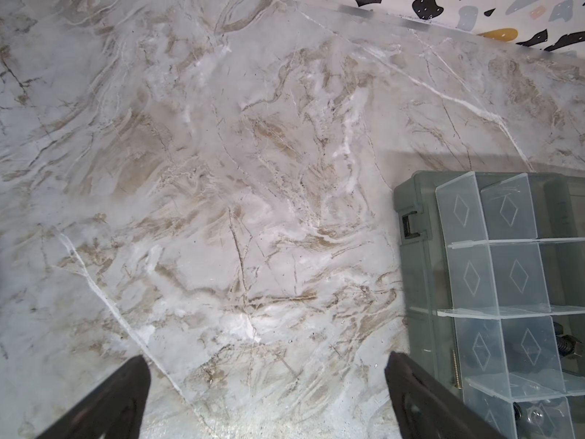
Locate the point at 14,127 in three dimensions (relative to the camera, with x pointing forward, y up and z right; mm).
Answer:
(249, 96, -308)

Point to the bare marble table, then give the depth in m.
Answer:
(189,171), 0.282 m

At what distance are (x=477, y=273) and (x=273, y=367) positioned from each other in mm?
245

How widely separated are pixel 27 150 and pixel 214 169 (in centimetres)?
20.3

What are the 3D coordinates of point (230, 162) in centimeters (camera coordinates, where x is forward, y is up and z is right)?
(29.5, 6.3, -7.6)

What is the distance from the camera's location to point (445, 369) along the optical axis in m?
0.290

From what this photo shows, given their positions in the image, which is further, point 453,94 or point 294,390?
point 453,94

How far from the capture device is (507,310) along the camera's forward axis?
1.012ft

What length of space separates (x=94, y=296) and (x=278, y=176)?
236 mm

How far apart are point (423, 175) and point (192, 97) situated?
286 millimetres

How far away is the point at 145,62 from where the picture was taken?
29.5cm

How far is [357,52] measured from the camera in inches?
14.35

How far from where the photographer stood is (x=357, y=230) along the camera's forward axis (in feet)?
1.031

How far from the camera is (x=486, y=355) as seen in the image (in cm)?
27.8

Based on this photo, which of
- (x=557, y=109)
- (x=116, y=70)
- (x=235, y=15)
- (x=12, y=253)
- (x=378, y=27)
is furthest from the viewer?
(x=557, y=109)

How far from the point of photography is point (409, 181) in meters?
0.298

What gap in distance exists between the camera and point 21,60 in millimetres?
264

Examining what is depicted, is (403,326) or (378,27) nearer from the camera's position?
(403,326)
